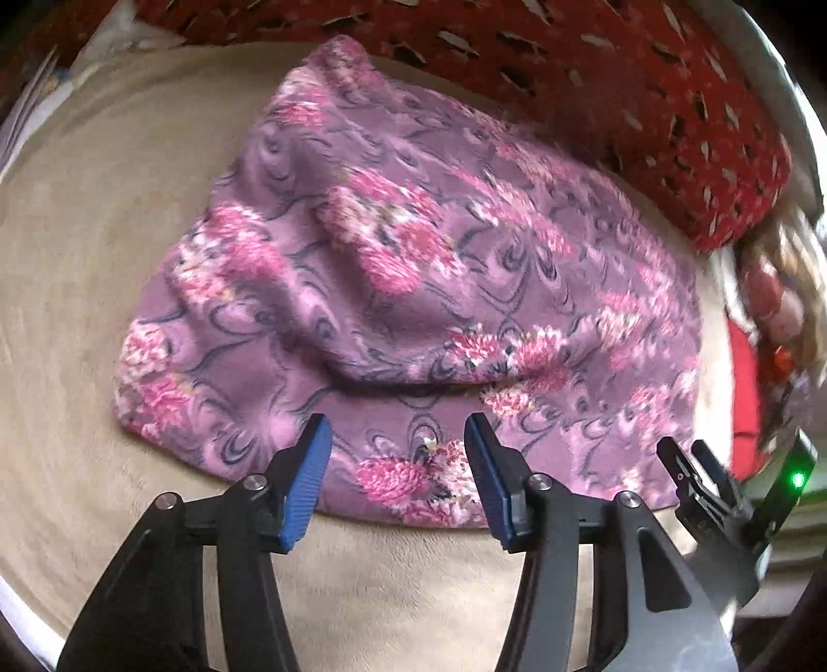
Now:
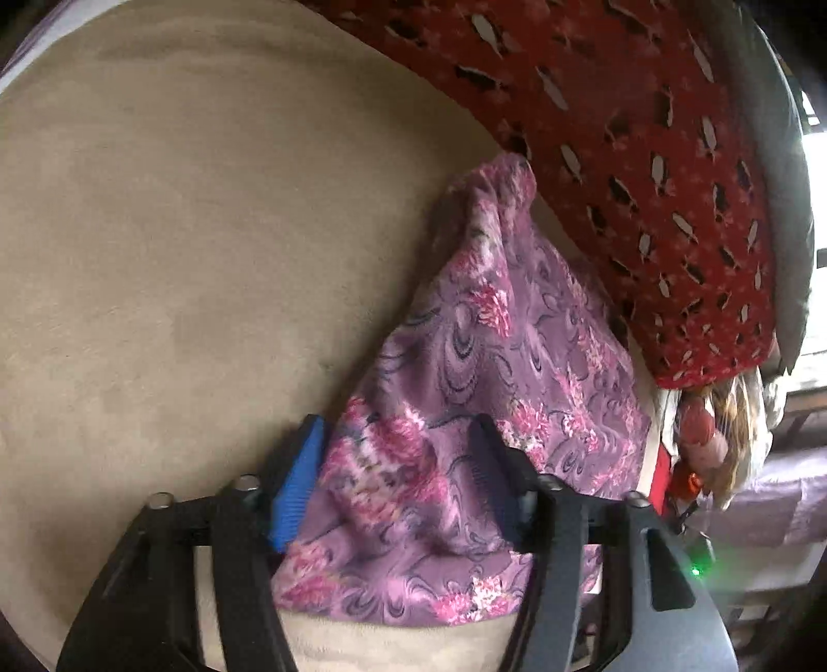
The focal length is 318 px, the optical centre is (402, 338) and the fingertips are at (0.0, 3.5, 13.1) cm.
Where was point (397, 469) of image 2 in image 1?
[216, 243]
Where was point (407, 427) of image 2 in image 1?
[226, 210]
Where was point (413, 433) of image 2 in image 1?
[232, 213]
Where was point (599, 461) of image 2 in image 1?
[594, 273]
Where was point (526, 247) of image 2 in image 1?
[382, 91]
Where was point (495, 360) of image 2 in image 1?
[307, 142]
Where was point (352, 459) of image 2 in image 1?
[184, 247]
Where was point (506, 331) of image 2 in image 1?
[317, 122]
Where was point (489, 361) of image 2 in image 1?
[302, 146]
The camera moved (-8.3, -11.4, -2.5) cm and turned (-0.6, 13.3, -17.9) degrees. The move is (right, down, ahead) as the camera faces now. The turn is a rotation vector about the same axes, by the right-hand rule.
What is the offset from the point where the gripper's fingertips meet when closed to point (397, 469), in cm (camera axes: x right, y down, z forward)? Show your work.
In image 1: (216, 243)
Lens distortion: too large to triangulate
Depth ~ 11.6 cm
Right of the camera ~ -0.2 cm
Down from the camera ~ 5.1 cm
Offset = (right, down, depth) - fingertips = (-0.2, 5.1, 11.6) - (0.0, 3.5, 13.1) = (-0.2, 1.6, -1.5) cm
If I closed now, would that point be between the fingertips? maybe
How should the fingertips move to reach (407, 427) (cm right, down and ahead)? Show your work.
In image 1: (226, 210)
Lens distortion: too large to triangulate
Depth ~ 11.7 cm
Right of the camera = (x - centre x) * depth / focal length = (407 - 402) * 11.7 / 318 = 0.2 cm
Down from the camera = (y - centre y) * depth / focal length = (427 - 338) * 11.7 / 318 = 3.3 cm
Offset = (right, down, depth) - fingertips = (0.2, 3.3, 11.7) - (0.0, 3.5, 13.1) = (0.2, -0.2, -1.4) cm
If I closed now, would that point be between the fingertips? yes
